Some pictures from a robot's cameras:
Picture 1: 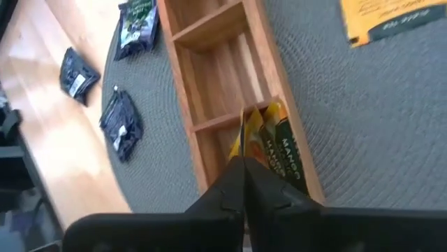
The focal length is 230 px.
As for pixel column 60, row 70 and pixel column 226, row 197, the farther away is pixel column 60, row 70.
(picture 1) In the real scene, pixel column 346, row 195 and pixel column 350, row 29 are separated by twelve centimetres, point to point.
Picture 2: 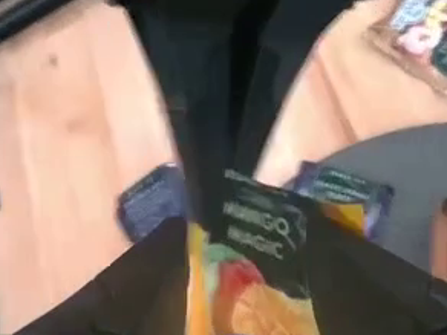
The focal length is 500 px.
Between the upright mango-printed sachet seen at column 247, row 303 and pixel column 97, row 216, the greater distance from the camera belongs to pixel column 97, row 216.
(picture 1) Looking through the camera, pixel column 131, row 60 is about twenty-seven centimetres away.
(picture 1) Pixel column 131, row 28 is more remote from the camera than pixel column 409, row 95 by eleven centimetres.
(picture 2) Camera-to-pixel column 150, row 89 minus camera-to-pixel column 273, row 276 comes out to thirty centimetres.
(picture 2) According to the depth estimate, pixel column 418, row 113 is thirty-four centimetres from the camera.
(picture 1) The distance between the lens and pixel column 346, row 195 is seventeen centimetres.
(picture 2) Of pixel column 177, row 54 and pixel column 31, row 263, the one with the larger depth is pixel column 31, row 263.
